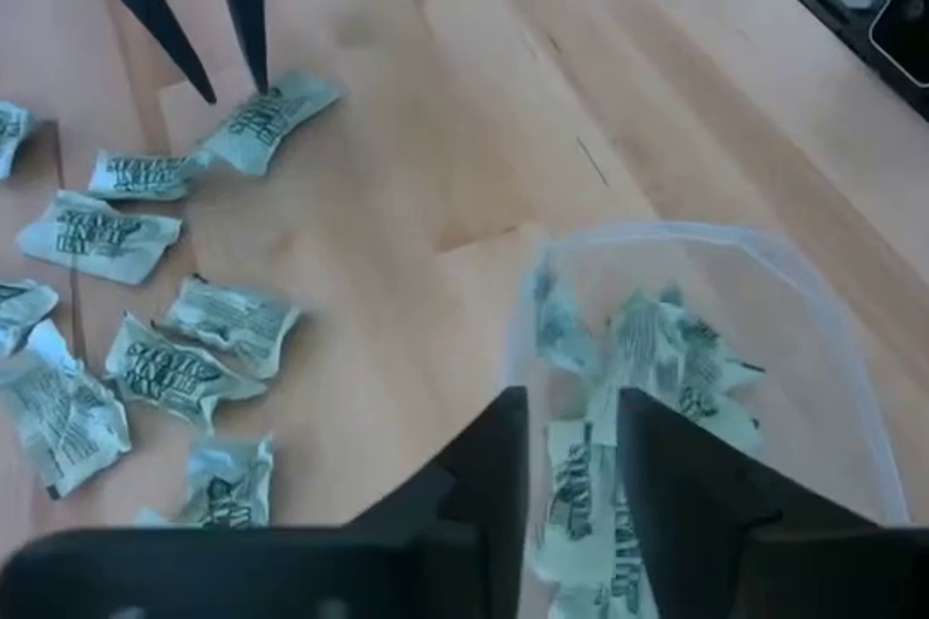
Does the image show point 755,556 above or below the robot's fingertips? below
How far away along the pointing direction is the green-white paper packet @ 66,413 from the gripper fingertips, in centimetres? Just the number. 6
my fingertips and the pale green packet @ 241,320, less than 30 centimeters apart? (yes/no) yes
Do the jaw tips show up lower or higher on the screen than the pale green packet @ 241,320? lower
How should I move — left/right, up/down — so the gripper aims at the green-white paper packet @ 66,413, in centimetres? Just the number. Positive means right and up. [-16, -4]
